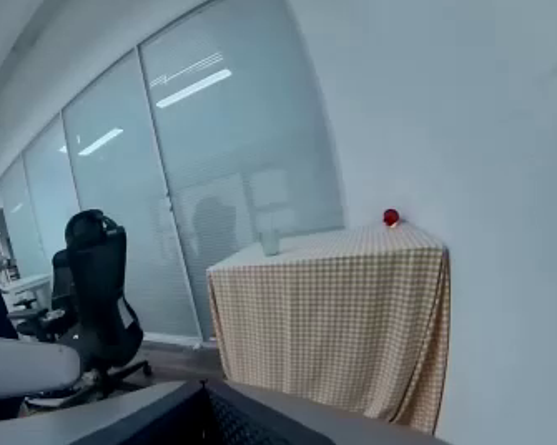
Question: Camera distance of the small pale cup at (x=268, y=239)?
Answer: 0.97 m

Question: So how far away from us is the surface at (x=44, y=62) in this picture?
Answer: 1.74 m

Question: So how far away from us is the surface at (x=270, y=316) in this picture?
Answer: 0.87 m

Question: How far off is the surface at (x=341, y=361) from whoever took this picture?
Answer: 0.82 m

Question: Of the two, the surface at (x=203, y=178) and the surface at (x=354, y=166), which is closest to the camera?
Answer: the surface at (x=354, y=166)

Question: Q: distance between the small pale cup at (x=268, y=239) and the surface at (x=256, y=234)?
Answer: 0.55 m

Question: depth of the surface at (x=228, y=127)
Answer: 1.46 m

